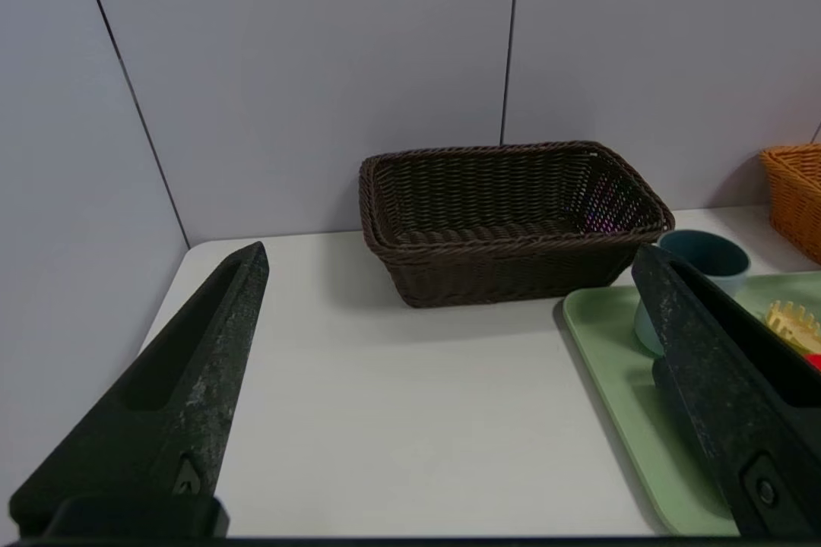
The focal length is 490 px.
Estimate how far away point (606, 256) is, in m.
0.467
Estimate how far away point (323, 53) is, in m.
0.508
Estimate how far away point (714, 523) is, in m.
0.333
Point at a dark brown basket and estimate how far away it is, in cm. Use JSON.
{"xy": [502, 220], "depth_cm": 62.1}
